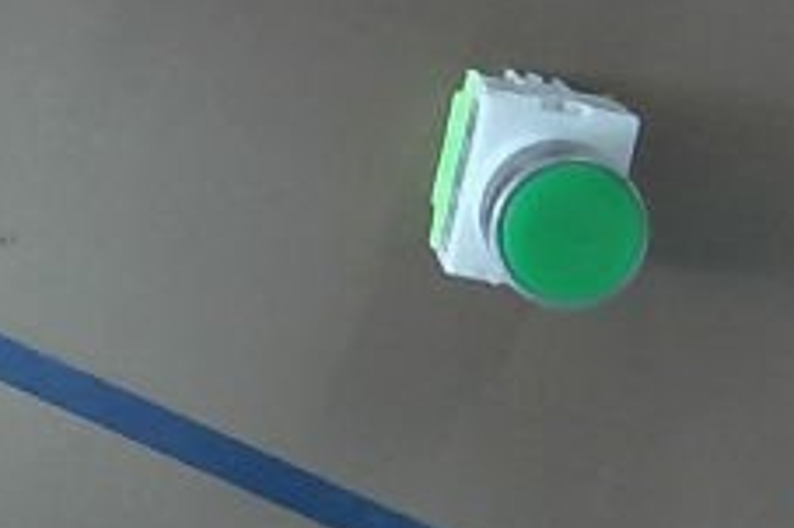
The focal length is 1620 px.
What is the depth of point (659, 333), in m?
0.353
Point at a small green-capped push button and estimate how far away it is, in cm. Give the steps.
Location: (575, 225)
Edges: (498, 234), (645, 234)
Size in pixels = 645 - 498 = 147 px
Real size: about 2.6 cm
Depth = focal length * real size / size in pixels = 1620 * 2.6 / 147 = 28.7 cm
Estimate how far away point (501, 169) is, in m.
0.296
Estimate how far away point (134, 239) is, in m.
0.350
